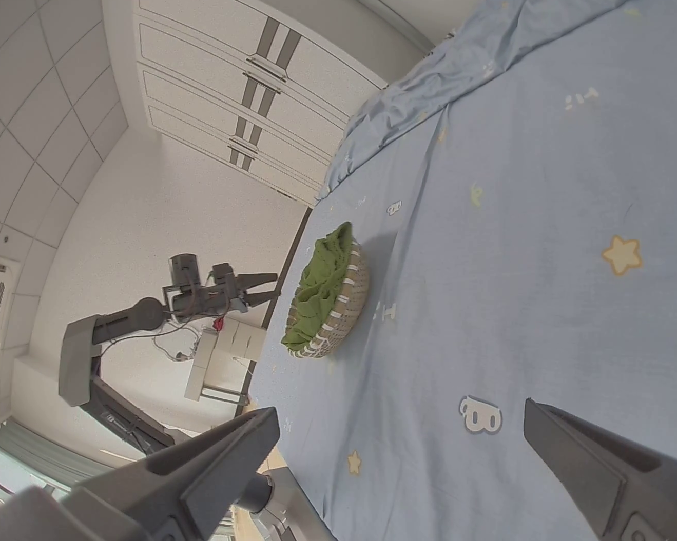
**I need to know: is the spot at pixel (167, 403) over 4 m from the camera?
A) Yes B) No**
B

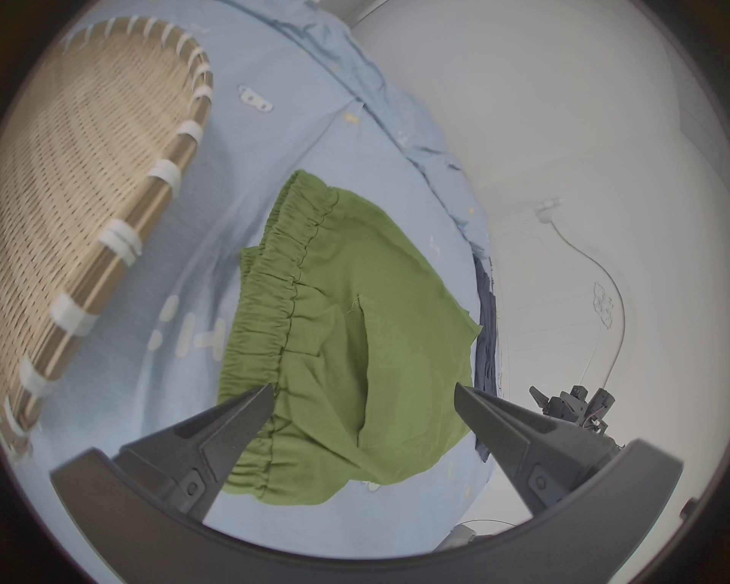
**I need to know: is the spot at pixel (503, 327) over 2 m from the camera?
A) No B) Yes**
A

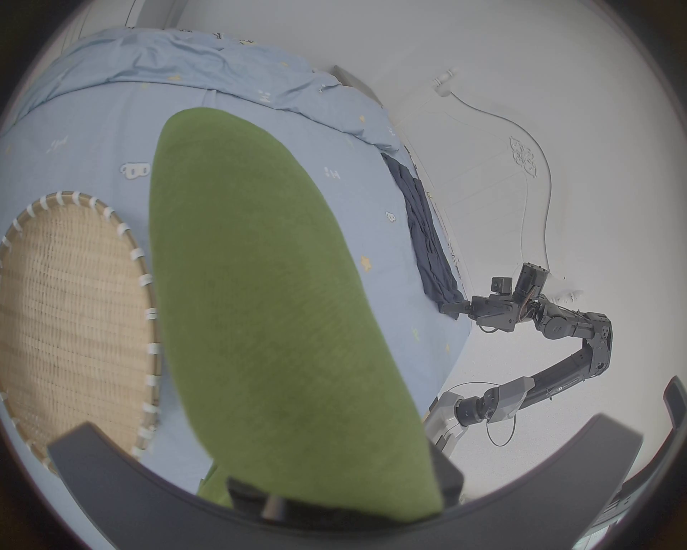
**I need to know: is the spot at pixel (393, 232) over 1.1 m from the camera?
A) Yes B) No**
B

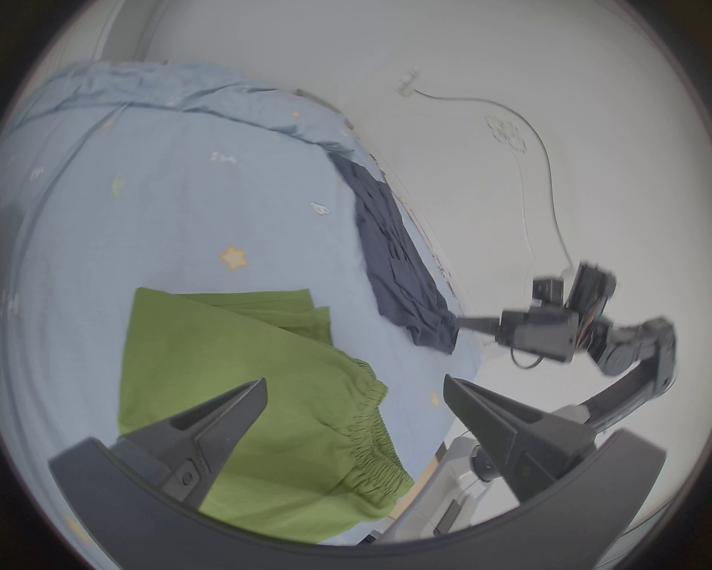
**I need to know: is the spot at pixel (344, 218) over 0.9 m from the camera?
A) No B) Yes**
A

